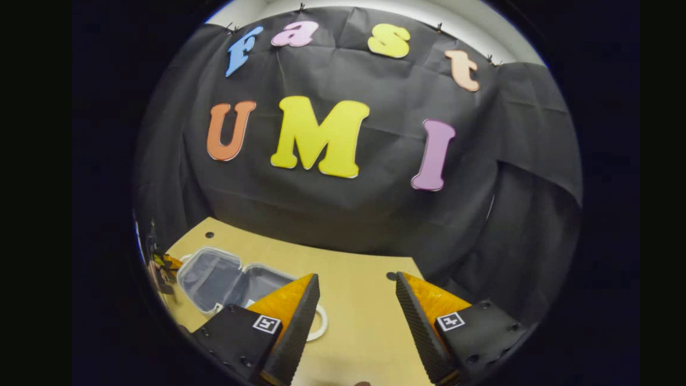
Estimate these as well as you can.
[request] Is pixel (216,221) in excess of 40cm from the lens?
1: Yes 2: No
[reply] 1
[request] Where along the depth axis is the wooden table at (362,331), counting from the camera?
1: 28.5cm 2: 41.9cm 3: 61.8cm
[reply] 2
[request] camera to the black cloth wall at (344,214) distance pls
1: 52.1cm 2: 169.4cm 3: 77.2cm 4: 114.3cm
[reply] 3
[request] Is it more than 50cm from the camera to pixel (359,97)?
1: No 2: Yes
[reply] 2
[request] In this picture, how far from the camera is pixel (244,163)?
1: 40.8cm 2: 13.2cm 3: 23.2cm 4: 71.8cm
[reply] 4
